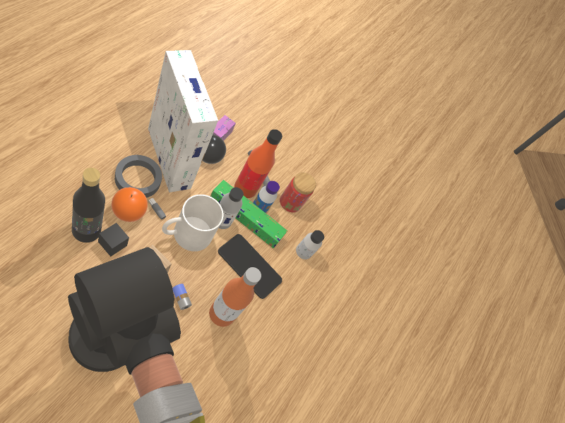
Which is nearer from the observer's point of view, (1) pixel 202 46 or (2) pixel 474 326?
(2) pixel 474 326

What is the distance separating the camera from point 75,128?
127.0 centimetres

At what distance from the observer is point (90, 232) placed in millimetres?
1110

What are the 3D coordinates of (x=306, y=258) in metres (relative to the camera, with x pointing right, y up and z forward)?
(0.058, -0.115, 1.311)

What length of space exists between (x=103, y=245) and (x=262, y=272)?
35.8 cm

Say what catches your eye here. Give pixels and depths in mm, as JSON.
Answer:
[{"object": "bottle", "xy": [231, 206], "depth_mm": 1195}, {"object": "box", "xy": [181, 120], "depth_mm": 1104}]

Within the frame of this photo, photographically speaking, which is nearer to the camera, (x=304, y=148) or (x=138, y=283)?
(x=138, y=283)

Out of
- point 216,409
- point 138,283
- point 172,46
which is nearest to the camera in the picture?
point 138,283

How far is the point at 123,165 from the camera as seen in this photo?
1.240 meters

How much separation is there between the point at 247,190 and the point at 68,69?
1.783 feet

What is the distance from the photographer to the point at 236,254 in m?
1.248

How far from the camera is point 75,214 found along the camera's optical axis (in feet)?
3.476

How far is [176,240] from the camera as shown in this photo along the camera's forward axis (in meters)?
1.221

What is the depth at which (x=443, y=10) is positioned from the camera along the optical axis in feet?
6.738

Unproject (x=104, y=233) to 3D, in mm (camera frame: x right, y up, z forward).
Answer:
(-374, -47, 1126)

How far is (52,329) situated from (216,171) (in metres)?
0.530

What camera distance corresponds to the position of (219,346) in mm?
1141

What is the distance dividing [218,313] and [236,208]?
0.780ft
